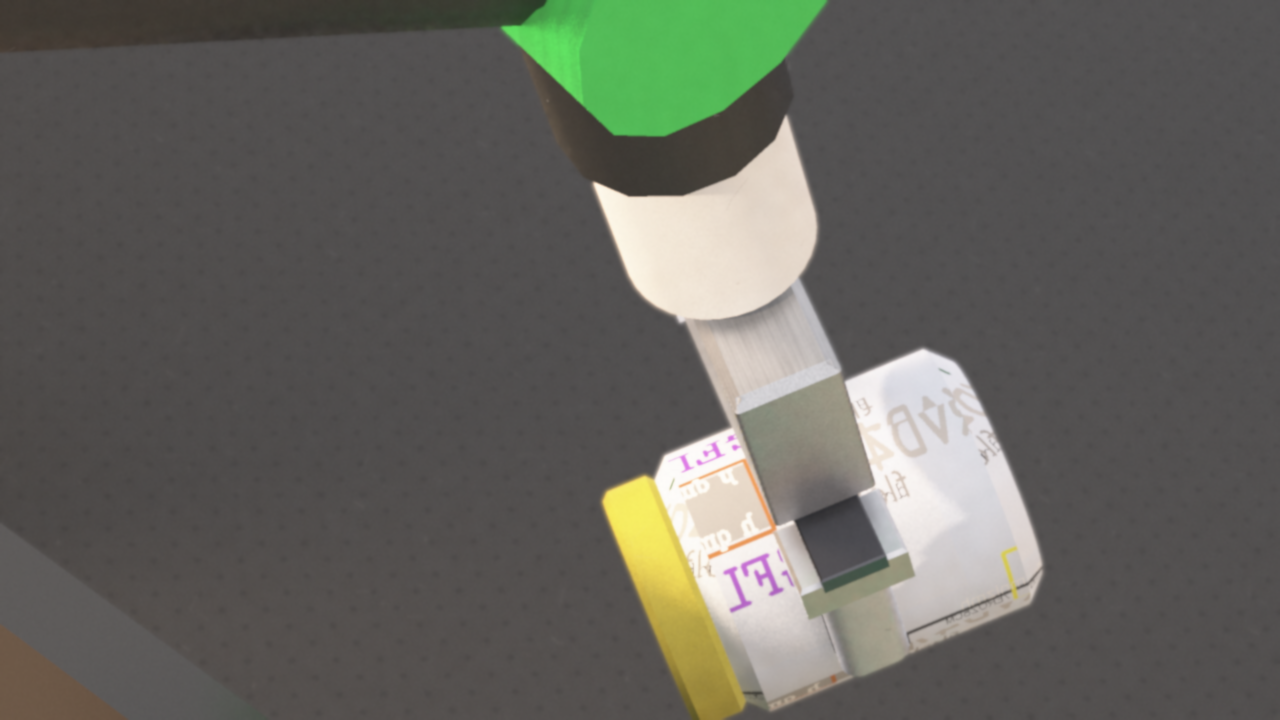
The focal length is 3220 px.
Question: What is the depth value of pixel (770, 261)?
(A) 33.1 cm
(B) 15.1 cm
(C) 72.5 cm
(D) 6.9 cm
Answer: C

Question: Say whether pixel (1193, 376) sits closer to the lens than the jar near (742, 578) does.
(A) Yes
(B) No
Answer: B

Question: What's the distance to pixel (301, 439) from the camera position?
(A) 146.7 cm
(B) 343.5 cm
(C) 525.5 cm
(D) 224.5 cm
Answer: D

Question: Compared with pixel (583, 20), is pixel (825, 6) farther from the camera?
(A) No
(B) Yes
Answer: B

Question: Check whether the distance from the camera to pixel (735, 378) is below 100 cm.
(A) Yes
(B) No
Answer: A

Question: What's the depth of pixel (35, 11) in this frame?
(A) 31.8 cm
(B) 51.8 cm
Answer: B

